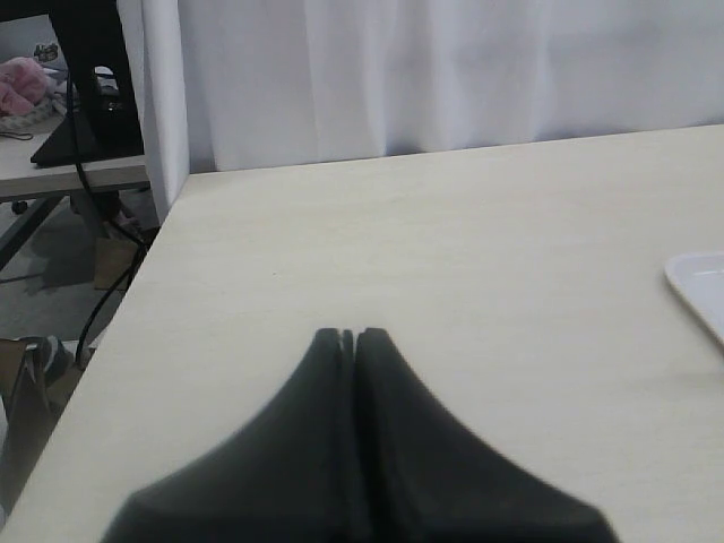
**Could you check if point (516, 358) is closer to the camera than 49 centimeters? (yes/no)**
Yes

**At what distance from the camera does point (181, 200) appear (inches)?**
~24.9 inches

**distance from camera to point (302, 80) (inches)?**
~24.4 inches

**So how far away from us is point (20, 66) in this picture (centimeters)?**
~96.6 centimeters

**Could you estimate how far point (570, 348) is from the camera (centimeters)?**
~38.4 centimeters

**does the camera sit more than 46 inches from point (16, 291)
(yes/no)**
Yes

